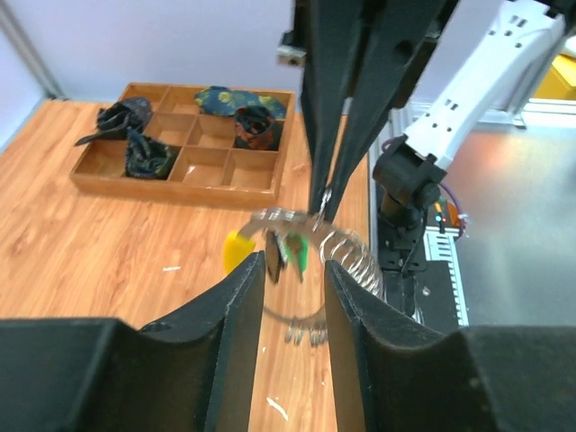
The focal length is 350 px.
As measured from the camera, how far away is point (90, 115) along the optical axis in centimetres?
74.1

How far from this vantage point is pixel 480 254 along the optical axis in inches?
21.04

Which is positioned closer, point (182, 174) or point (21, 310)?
point (21, 310)

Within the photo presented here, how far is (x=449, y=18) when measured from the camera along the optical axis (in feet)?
0.521

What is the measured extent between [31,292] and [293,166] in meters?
0.455

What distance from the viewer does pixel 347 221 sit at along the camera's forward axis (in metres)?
0.574

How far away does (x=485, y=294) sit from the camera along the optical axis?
49.7 centimetres

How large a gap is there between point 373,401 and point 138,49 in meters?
0.828

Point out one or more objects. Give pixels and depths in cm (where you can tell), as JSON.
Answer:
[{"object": "tray", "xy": [180, 186], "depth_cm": 56.5}, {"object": "keyring", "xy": [346, 256]}]

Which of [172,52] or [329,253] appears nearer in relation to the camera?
[329,253]

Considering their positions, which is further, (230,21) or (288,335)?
(230,21)

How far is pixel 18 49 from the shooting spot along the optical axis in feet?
2.370

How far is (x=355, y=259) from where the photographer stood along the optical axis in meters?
0.182

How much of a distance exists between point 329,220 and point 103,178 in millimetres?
525

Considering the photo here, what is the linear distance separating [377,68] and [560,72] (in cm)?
113.6

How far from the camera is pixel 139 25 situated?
0.678 meters

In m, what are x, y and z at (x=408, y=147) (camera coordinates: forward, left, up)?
(0.455, -0.149, 0.093)

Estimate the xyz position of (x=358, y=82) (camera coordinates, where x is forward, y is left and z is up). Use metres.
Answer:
(0.145, -0.027, 0.057)
